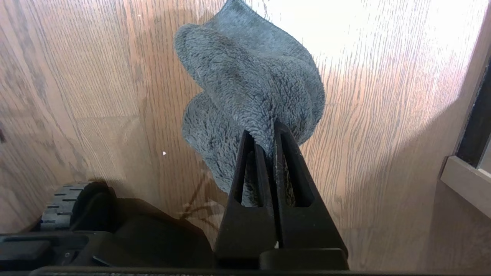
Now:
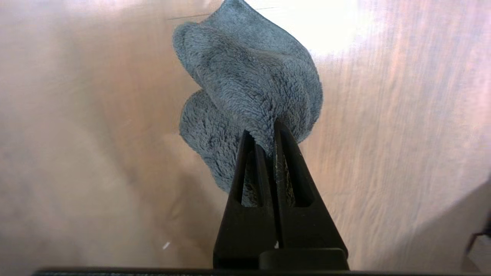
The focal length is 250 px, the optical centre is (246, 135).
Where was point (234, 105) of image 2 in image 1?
moved
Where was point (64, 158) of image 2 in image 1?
[81, 46]
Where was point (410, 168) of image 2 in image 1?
[391, 81]
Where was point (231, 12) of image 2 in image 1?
moved
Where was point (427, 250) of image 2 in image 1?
[405, 172]
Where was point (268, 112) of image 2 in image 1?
moved
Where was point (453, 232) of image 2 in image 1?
[429, 153]
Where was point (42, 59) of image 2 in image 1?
out of view
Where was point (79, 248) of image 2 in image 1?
[84, 148]
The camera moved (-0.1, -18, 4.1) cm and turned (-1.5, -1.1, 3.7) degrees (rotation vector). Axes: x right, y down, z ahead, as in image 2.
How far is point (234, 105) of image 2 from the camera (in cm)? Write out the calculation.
Match in image 1: it moved, so can't triangulate
Depth ≈ 14.5 cm
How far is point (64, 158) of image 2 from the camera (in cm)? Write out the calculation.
Match in image 1: (81, 46)
Lens distortion: small
With the camera's turn undone = (81, 46) rotated by (1.5, 1.1, -3.7) degrees = (81, 50)
Shift in y = 50 − 158 = -108 px
Pixels from centre = 50 − 135 = -85 px
Depth = (focal length × move down − pixels from centre × move ahead) ÷ shift = (250 × (-18) − (-85) × 4.1) ÷ (-108) = (-4500 − (-348.5)) ÷ (-108) = -4151.5 ÷ (-108) = 38.4 cm
